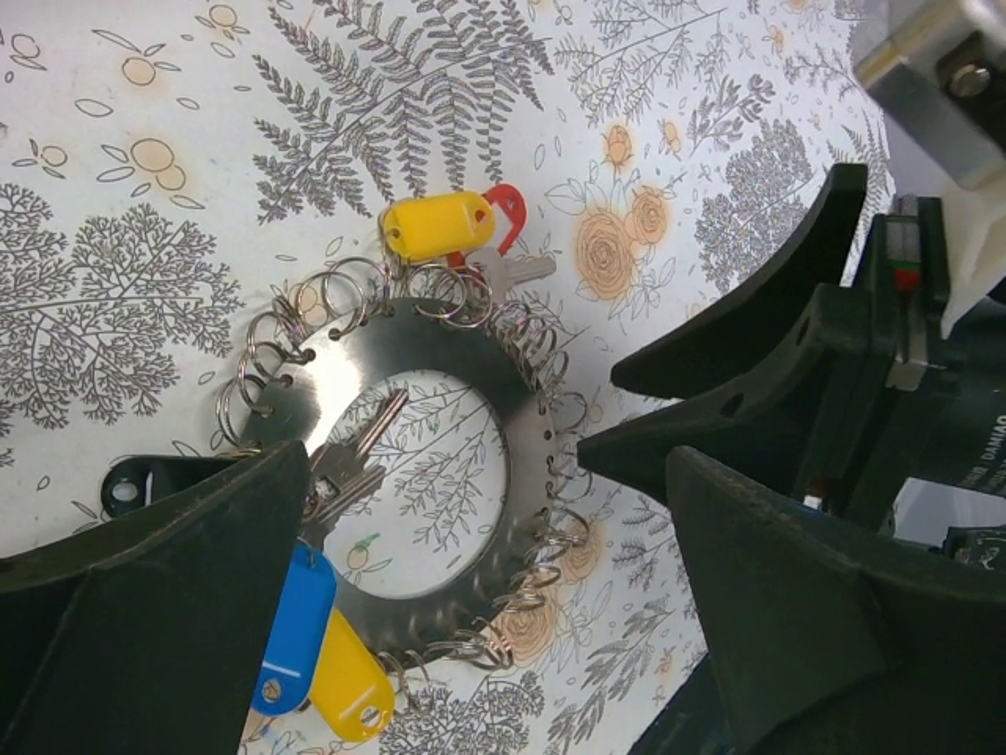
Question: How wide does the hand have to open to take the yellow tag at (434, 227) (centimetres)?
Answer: About 2.1 centimetres

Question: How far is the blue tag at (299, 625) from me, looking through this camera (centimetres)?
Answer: About 17.9 centimetres

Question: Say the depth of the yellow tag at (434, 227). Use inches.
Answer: About 9.0 inches

